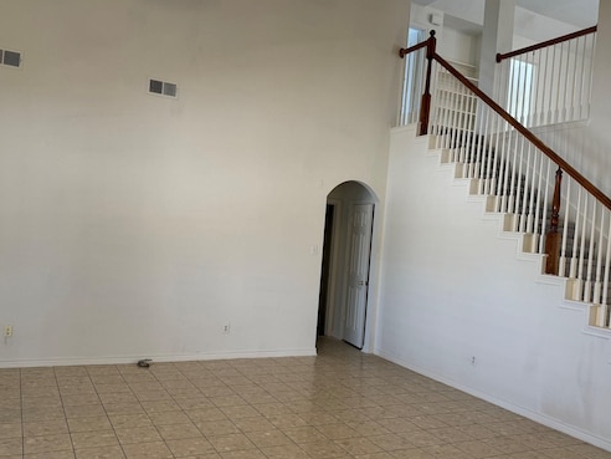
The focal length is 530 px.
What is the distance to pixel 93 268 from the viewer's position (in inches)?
223

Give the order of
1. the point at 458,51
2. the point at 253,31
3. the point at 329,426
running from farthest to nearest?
the point at 458,51
the point at 253,31
the point at 329,426

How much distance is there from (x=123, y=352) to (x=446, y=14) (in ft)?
26.0

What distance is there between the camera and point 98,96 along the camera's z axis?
5642mm

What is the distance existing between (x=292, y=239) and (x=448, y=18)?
5.67 m

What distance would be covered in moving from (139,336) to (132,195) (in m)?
1.58

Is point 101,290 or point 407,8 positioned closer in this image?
point 101,290

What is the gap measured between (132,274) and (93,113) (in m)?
1.79

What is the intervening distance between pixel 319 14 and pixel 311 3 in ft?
0.58

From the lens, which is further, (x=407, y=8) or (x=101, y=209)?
(x=407, y=8)

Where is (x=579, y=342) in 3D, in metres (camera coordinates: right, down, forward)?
(2.42, 1.00, 4.73)

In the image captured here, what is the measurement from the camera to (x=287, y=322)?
6.80 metres

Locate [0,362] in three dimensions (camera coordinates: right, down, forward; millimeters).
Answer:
(-3092, 1347, 5309)

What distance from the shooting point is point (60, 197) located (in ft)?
18.0

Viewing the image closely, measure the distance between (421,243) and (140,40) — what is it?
162 inches

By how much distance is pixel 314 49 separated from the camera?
6.85 meters

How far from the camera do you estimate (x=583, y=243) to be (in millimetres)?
4831

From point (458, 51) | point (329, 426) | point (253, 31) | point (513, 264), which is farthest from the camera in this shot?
point (458, 51)

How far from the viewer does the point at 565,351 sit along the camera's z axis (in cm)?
484

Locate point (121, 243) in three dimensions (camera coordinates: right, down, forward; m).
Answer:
(-2.03, 0.15, 5.79)

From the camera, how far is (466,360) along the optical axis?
5.91 m

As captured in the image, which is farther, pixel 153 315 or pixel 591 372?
pixel 153 315

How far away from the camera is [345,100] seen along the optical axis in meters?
7.08
